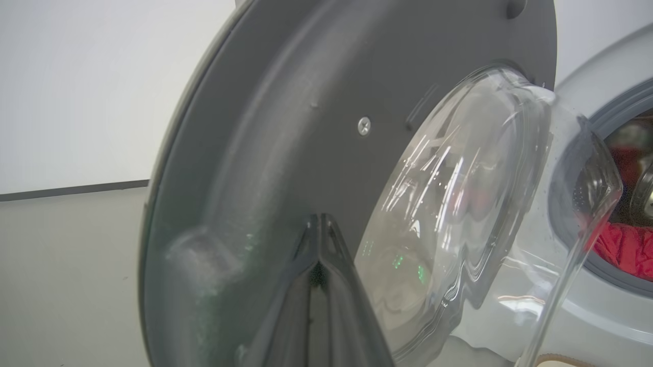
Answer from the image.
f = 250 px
**Point x=579, y=16 closer than 20 cm to the lens? (yes/no)**
No

**Checking: how far is point x=600, y=76 from my camera right now in centimetres? Leave out the unit.**
30.4

**please estimate depth for point x=582, y=352
Answer in centimetres. Leave out the unit.**
43.7

